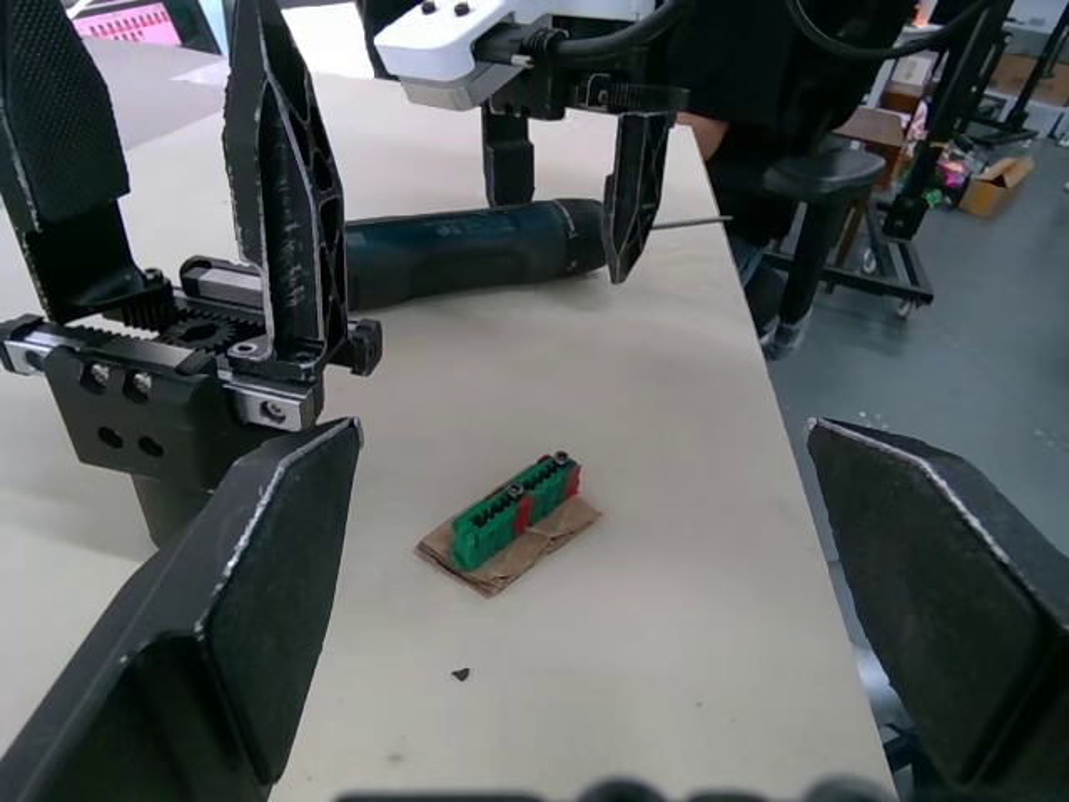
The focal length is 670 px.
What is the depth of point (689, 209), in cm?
46.4
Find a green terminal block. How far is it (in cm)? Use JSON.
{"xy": [485, 530], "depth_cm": 18.5}
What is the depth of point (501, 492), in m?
0.197
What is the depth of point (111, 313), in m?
0.164
